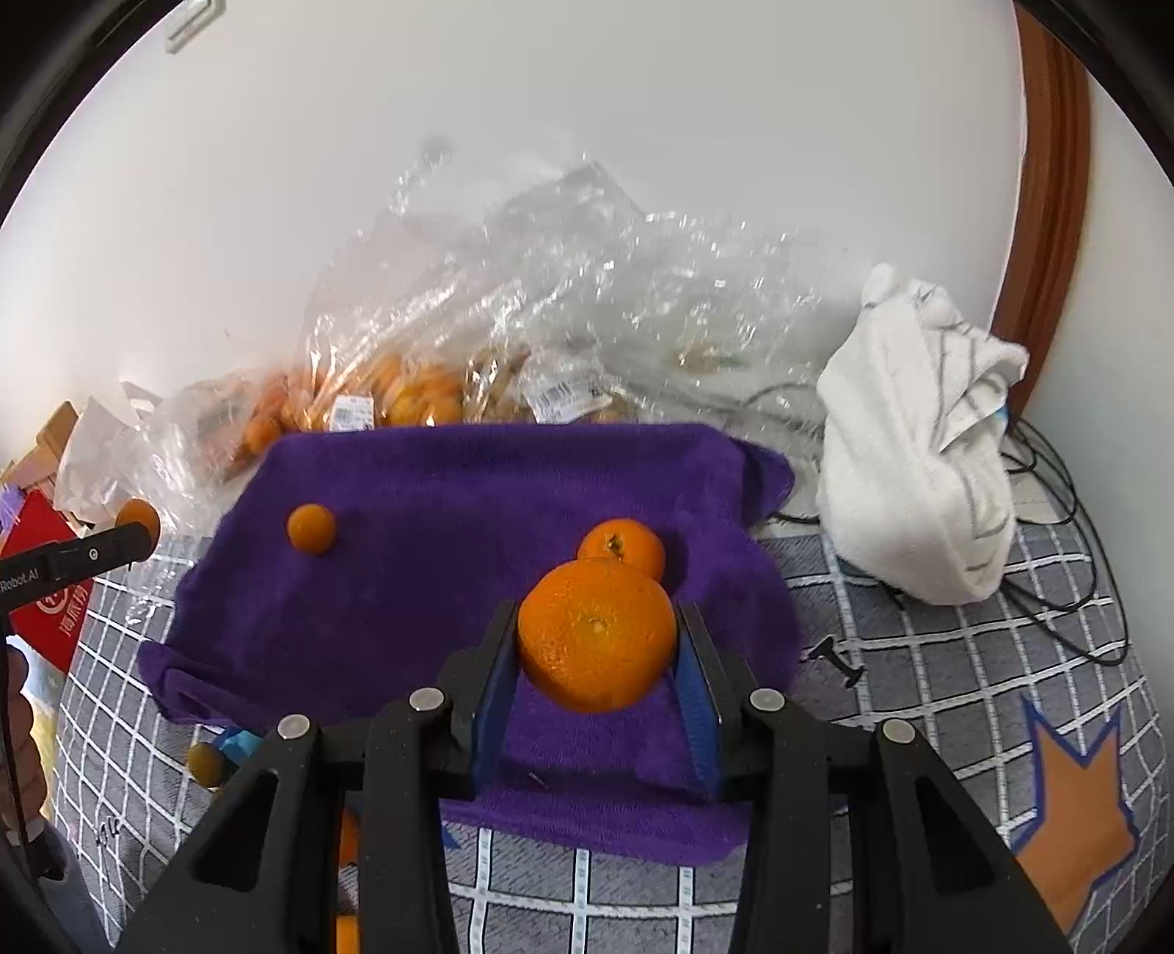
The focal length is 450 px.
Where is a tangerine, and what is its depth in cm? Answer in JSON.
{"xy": [596, 627], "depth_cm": 10.0}
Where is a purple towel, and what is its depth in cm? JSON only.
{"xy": [454, 521], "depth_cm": 26.8}
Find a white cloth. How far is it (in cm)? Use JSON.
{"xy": [915, 485], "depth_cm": 17.7}
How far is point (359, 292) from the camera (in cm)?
31.2
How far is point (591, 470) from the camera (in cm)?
27.4
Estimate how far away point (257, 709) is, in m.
0.16
